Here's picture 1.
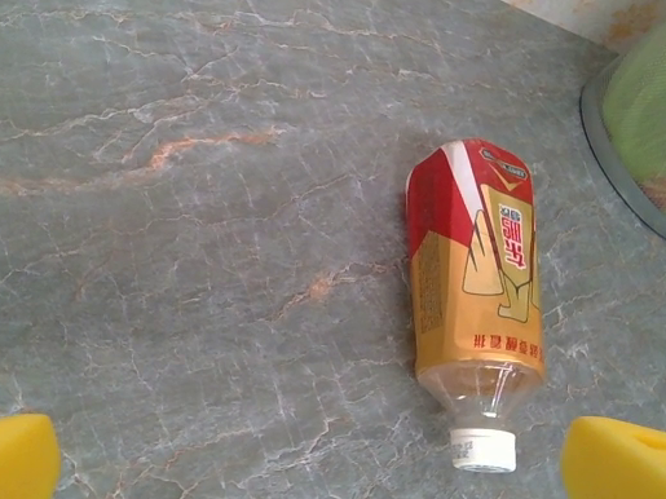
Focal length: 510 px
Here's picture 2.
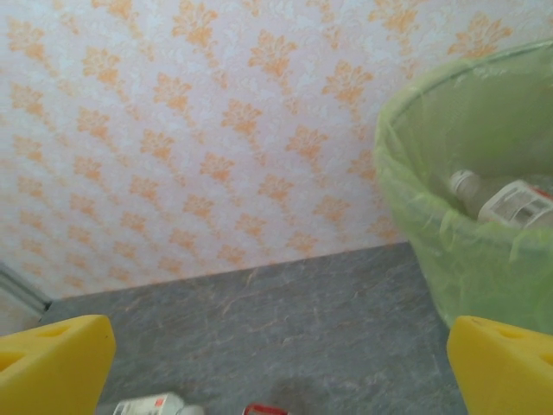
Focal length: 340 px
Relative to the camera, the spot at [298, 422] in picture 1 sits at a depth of 0.250 m.
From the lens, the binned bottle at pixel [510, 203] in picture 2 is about 0.310 m away.
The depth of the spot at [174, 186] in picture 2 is 0.548 m.
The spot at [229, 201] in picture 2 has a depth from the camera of 0.554 m.
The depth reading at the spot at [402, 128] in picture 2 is 0.320 m.
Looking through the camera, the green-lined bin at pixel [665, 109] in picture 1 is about 0.440 m away.
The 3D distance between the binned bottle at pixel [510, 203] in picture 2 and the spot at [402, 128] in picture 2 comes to 0.121 m.
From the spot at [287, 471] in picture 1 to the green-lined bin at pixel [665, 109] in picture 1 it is 0.424 m.
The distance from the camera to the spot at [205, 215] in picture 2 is 0.581 m.
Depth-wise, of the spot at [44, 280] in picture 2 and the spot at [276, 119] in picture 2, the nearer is the spot at [276, 119] in picture 2.
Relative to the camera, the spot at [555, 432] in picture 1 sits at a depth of 0.329 m.
